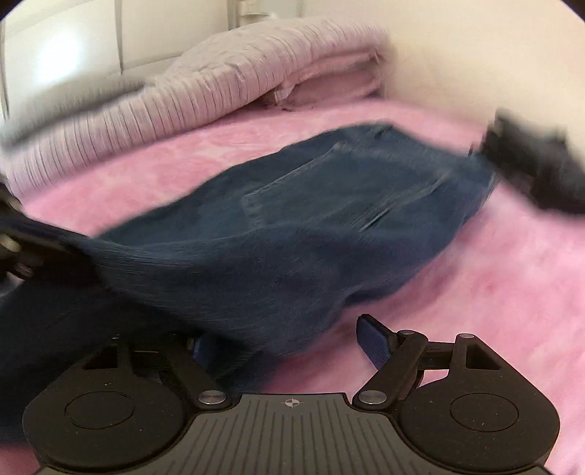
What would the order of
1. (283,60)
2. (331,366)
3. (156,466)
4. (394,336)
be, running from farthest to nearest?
(283,60)
(331,366)
(394,336)
(156,466)

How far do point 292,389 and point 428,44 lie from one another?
0.937 meters

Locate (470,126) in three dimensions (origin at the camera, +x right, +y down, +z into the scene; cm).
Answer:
(51.9, -36.7, 57.4)

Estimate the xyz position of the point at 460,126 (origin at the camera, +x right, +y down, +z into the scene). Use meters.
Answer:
(0.473, -0.354, 0.570)

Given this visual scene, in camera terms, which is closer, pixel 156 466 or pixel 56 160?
pixel 156 466

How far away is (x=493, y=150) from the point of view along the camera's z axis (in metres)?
0.333

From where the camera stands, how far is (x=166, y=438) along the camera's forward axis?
44 millimetres

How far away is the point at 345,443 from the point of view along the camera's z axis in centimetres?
4.5

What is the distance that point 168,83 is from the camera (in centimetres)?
44.9

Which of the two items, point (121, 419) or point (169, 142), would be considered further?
point (169, 142)

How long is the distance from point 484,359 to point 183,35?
76.35 inches

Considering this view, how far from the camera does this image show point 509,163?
0.303 metres

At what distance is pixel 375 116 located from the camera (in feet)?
1.878

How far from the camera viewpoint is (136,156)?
0.428m

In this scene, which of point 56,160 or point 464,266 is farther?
point 56,160

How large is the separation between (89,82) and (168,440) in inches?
29.84

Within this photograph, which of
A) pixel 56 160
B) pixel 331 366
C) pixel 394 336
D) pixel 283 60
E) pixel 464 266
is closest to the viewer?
pixel 394 336

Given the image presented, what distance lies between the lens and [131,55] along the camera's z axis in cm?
112.3

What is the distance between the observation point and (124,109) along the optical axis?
41.9 cm

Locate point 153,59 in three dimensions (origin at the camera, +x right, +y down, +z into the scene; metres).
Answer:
(-0.793, -1.209, 1.209)

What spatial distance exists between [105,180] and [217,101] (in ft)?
1.008

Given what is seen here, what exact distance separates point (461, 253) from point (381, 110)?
22.95 inches

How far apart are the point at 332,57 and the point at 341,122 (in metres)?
0.286
